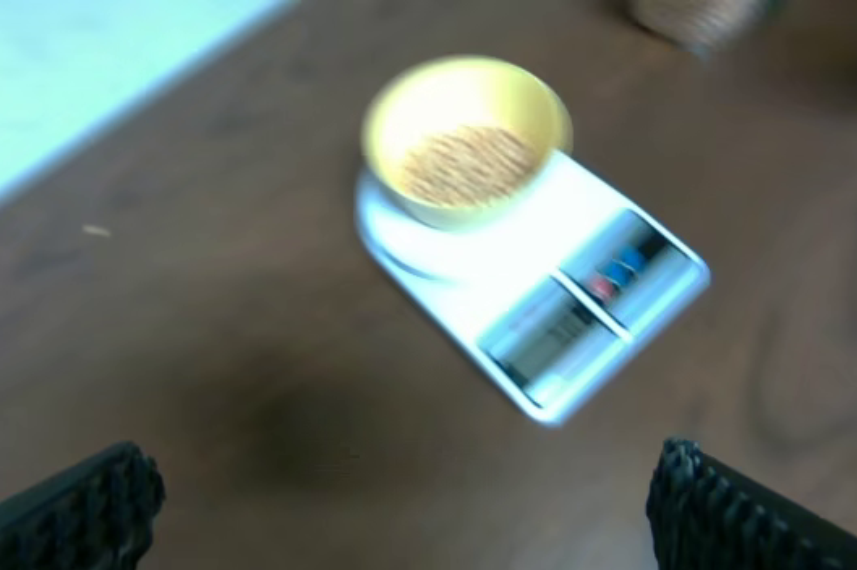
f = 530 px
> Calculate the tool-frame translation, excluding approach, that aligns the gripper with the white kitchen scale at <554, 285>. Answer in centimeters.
9.1 cm right; 7.0 cm down
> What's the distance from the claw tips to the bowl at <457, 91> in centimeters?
31.1 cm
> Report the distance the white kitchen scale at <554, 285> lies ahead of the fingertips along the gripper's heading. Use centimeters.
22.8 cm
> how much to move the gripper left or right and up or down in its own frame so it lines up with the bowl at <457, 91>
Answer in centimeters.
3.3 cm right; 3.8 cm up
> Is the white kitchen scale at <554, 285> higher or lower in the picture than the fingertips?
higher
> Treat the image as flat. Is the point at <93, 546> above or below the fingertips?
below
